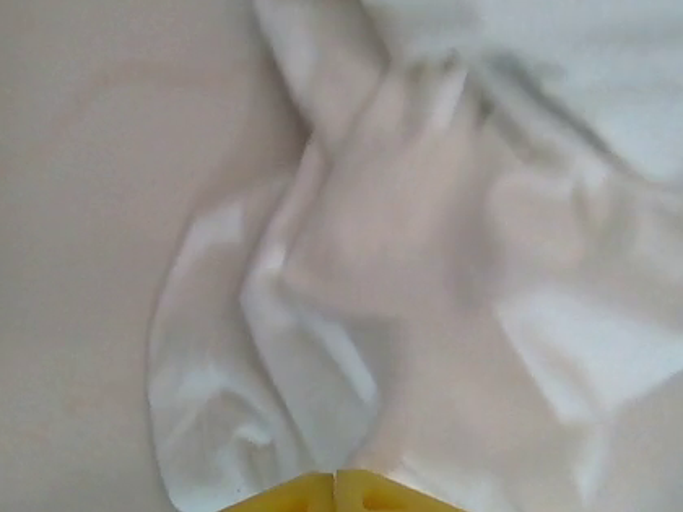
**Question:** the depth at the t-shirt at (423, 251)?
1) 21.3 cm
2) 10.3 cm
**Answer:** 1)

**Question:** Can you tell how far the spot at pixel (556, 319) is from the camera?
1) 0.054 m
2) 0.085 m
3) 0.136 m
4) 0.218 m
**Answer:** 4)

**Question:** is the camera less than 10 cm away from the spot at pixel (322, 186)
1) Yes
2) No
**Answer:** 2)

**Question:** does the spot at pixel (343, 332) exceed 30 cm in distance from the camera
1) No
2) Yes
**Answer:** 1)

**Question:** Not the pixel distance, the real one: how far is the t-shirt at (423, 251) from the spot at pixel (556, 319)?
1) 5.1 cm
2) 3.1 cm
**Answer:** 1)

